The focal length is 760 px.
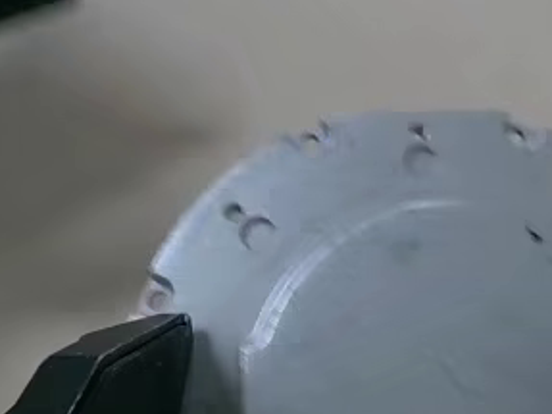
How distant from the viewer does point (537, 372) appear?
94 millimetres

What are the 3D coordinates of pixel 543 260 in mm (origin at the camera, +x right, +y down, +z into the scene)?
(36, 7, 98)

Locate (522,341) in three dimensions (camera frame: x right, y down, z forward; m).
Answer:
(0.032, 0.017, 0.095)

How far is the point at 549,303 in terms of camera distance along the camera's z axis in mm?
97

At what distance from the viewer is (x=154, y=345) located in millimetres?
88

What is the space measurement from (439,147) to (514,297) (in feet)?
0.077

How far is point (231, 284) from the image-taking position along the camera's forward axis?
10.1 centimetres

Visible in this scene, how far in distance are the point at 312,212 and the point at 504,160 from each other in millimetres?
28

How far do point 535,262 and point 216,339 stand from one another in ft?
0.142

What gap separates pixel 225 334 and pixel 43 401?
1.21 inches

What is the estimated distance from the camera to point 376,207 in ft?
0.334

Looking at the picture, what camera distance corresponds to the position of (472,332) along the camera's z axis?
9.5 cm

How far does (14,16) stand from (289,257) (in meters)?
0.071

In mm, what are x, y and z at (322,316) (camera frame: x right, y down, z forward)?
(6, 14, 97)

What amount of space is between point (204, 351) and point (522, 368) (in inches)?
1.61

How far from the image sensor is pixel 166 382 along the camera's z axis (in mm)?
90

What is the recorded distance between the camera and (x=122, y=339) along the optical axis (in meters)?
0.086

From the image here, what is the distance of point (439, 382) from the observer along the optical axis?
0.093 meters
